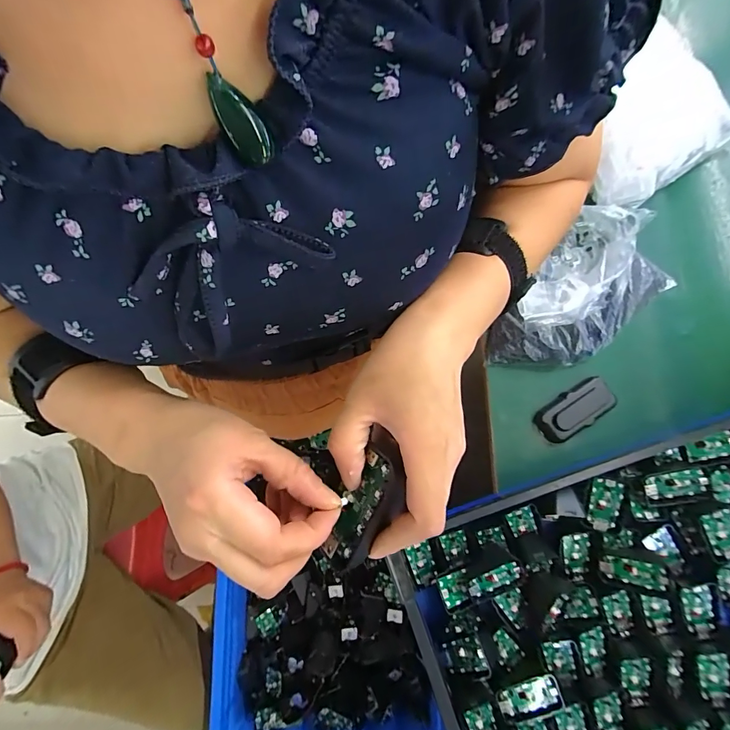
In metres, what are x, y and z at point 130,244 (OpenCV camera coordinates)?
(-0.100, -0.052, 0.164)

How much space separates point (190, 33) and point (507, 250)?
0.20m

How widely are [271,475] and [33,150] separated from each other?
0.543 ft

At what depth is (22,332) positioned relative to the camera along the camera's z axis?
0.25 m

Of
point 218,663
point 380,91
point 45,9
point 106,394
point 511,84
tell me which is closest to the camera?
point 45,9

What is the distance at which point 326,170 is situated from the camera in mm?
162

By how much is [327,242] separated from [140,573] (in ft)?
2.93

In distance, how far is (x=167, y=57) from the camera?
0.419ft

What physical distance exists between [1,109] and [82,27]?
0.04 m

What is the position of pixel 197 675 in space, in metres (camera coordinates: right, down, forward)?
(-0.296, 0.549, 0.682)

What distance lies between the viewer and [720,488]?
1.517ft

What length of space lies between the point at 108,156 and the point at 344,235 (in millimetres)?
94

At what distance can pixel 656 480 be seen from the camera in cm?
45.4

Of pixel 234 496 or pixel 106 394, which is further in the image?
pixel 106 394

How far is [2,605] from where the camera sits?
1.359 ft

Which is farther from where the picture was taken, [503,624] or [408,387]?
[503,624]

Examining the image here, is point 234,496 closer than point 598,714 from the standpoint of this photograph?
Yes

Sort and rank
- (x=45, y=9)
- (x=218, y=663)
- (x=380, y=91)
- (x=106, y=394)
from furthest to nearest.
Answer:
(x=218, y=663) → (x=106, y=394) → (x=380, y=91) → (x=45, y=9)

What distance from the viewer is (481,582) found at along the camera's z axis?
17.55 inches

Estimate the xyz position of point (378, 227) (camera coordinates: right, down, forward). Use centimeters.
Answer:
(0.6, -6.5, 18.1)

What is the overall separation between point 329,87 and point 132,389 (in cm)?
18.9

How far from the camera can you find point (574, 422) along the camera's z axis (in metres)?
0.51

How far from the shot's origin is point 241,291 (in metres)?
0.19
